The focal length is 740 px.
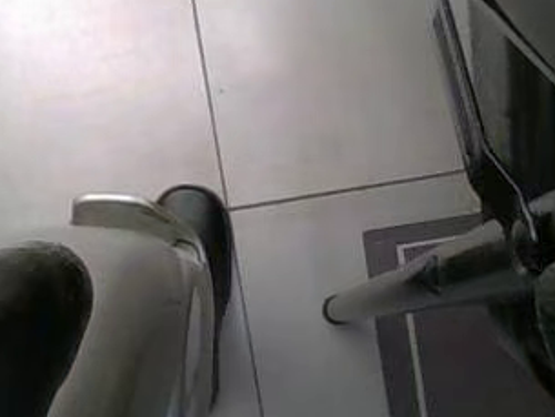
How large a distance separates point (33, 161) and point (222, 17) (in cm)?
19.0

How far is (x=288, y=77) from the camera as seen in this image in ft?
1.950

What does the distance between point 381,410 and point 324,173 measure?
0.676ft

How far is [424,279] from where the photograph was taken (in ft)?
1.018

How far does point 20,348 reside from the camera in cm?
8.2

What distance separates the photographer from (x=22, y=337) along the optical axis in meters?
0.083

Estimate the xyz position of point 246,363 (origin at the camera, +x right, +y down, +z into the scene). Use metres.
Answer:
(-0.026, 0.129, 0.615)

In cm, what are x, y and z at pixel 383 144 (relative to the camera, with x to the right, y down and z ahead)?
(8.6, -5.2, 60.5)

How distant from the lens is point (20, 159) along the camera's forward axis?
0.585 meters

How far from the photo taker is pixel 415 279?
0.330 metres

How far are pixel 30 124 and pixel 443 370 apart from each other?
0.382m

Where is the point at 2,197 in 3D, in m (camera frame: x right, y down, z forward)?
(-0.222, -0.009, 0.587)

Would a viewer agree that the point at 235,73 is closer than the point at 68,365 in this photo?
No

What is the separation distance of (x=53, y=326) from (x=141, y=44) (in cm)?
51.5

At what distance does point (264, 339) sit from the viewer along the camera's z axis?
0.618 metres

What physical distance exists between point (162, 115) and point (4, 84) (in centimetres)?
12.7

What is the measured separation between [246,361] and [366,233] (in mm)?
145

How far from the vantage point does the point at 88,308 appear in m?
0.109

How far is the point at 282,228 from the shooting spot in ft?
2.000
